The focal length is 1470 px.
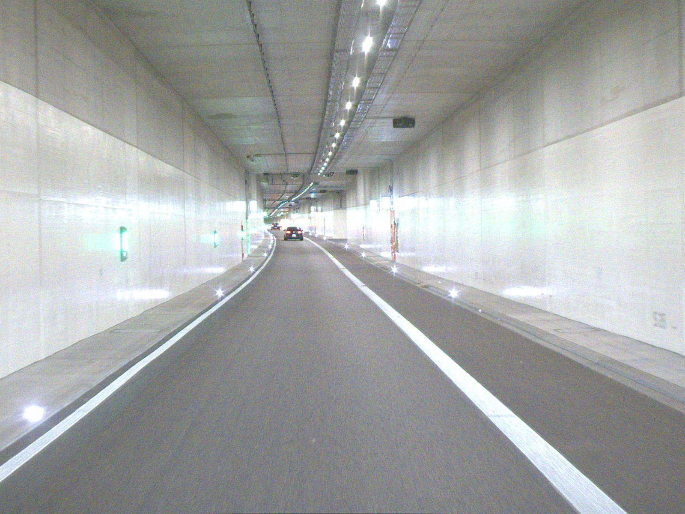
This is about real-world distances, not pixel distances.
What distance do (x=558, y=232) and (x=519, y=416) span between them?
48.1ft

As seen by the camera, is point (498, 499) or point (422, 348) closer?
point (498, 499)

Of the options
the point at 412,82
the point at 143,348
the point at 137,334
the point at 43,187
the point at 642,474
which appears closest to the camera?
the point at 642,474

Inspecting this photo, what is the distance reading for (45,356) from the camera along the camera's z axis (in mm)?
16367

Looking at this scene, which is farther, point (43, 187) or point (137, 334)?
point (137, 334)

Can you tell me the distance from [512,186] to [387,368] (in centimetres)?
1720

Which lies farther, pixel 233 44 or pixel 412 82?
pixel 412 82

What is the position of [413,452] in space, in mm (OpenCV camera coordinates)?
(510, 1390, 10515)

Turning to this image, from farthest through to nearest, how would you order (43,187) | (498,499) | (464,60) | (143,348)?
(464,60) → (143,348) → (43,187) → (498,499)

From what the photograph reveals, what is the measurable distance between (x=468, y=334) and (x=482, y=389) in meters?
7.94

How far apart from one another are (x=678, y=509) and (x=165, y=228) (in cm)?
2147

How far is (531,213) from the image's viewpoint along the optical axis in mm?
30509

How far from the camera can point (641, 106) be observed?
788 inches

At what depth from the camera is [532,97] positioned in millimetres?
30177

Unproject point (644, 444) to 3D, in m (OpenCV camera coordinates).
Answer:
(2.25, 1.39, 10.96)

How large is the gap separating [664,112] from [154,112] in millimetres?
11860

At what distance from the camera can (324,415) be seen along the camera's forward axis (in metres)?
12.6

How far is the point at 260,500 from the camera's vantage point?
27.6ft

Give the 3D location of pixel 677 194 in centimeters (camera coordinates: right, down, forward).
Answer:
(411, -76, 1804)

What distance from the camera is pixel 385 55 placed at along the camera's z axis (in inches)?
1126

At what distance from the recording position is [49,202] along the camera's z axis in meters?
16.9

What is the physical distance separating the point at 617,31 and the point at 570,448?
12.0m

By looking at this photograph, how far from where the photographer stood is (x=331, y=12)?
75.6 ft
